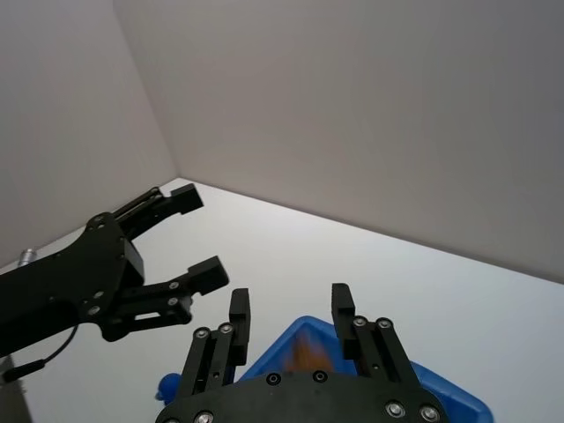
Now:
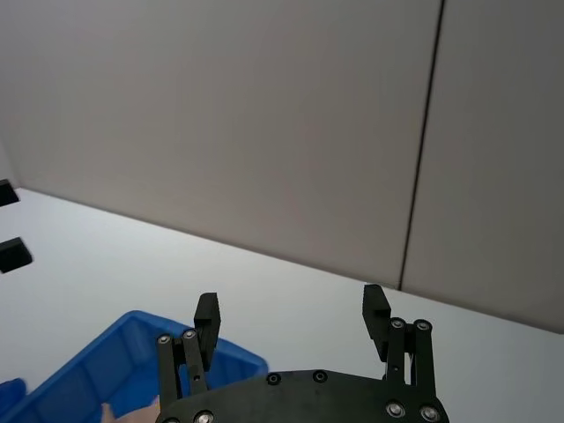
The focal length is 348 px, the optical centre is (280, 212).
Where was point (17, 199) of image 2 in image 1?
[201, 204]
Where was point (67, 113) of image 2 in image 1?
[216, 103]
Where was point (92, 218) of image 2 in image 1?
[241, 205]
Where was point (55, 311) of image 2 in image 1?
[221, 301]
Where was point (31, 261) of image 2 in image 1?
[227, 282]
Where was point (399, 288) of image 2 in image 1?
out of view
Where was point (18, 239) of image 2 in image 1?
[216, 258]
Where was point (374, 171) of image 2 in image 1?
out of view
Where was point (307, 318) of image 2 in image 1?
[510, 337]
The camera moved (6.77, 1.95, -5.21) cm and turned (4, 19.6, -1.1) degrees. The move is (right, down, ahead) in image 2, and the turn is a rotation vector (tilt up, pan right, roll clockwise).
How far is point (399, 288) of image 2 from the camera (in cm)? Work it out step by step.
In image 1: out of view, so can't triangulate
Depth by eye ≈ 49.9 cm
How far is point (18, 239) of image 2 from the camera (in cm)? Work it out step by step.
In image 1: (216, 258)
Lens distortion: small
With the camera's turn undone = (216, 258) rotated by (-4, -19.6, 1.1) degrees = (76, 289)
Parallax in x = 76 - 18 = 58 px
Pixels from centre = 76 - 280 = -204 px
Depth = (focal length × move right - pixels from centre × move ahead) / parallax = (348 × 6.77 - (-204) × (-5.21)) / 58 = (2355.96 - 1062.84) / 58 = 1293.12 / 58 = 22.3 cm
